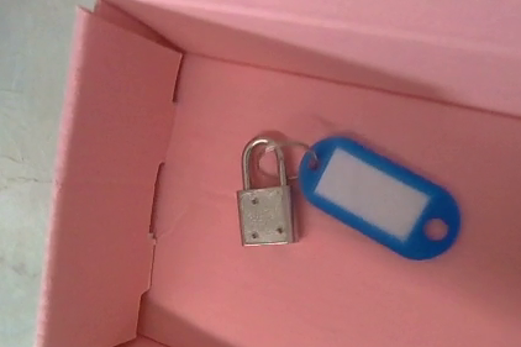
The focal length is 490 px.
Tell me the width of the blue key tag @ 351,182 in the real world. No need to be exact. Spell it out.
two centimetres

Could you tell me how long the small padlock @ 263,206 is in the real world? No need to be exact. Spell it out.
three centimetres

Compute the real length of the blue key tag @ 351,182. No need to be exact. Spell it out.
five centimetres

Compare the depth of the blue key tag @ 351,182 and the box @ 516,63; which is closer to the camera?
the box

